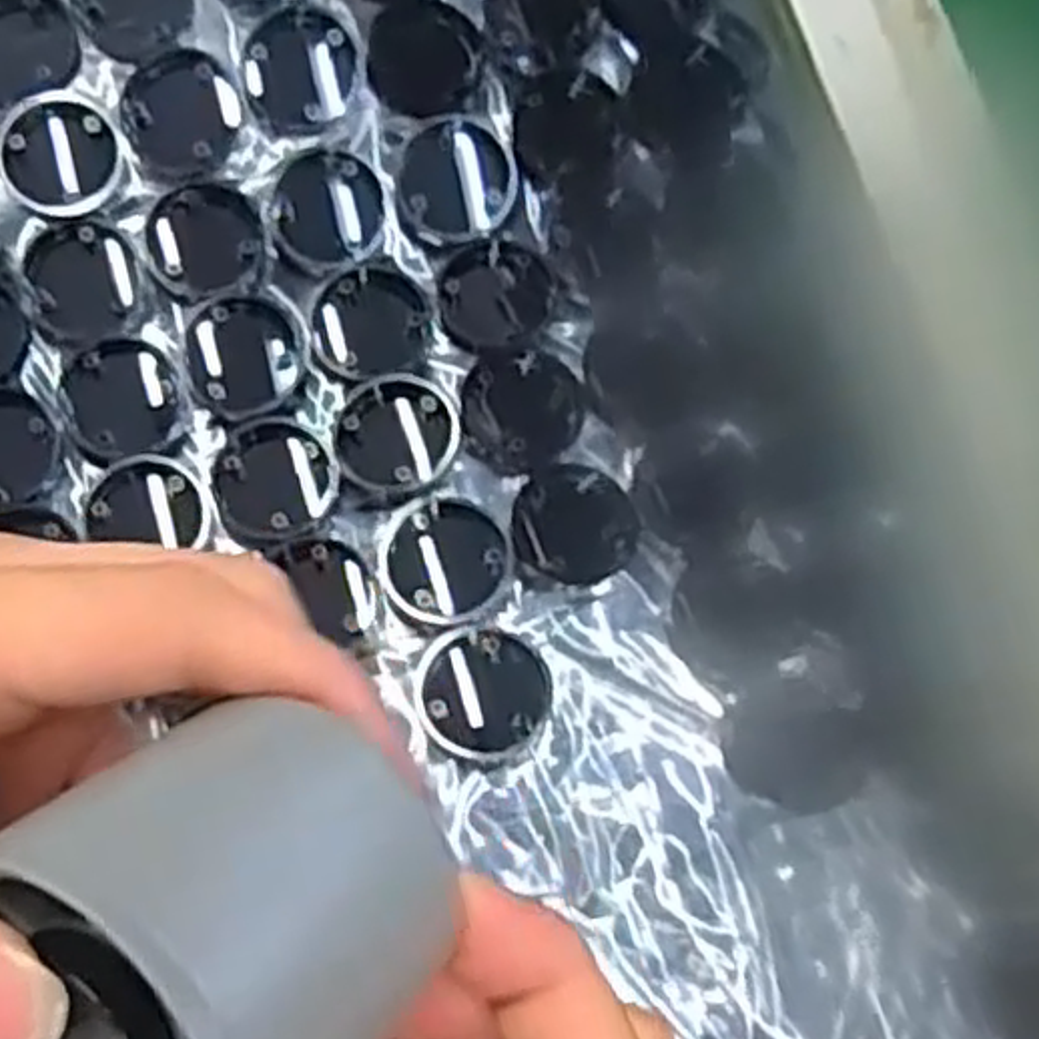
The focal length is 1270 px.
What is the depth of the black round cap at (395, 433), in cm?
30.5
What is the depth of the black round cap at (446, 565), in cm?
29.4
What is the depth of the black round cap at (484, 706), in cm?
28.7
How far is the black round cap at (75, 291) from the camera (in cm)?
31.2
